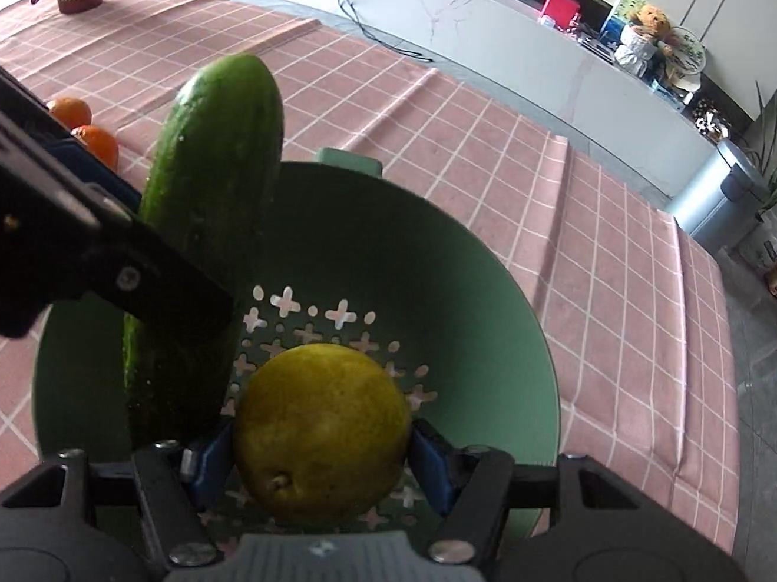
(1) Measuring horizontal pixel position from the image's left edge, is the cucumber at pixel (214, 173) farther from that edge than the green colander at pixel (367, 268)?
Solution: no
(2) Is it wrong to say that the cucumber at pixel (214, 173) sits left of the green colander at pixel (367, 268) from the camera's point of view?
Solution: no
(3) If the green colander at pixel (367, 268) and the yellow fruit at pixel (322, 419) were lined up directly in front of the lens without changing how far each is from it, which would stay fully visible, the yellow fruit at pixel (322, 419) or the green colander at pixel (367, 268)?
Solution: the yellow fruit
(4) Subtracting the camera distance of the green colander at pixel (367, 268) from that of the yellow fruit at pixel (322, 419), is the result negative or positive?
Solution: negative
